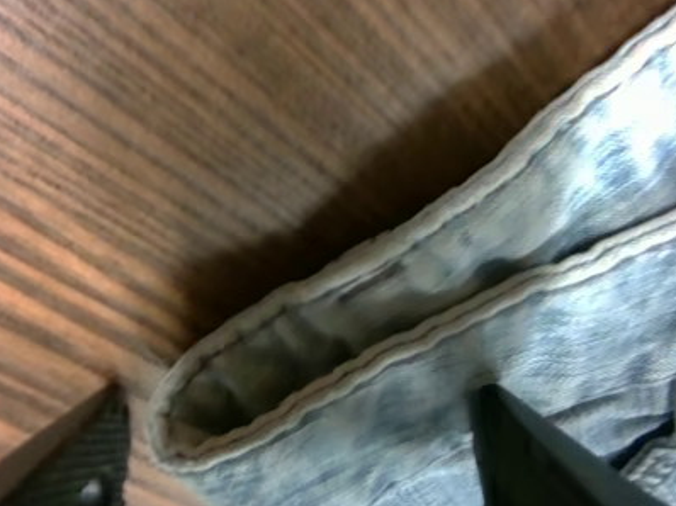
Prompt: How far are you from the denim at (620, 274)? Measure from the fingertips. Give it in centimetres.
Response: 5.5

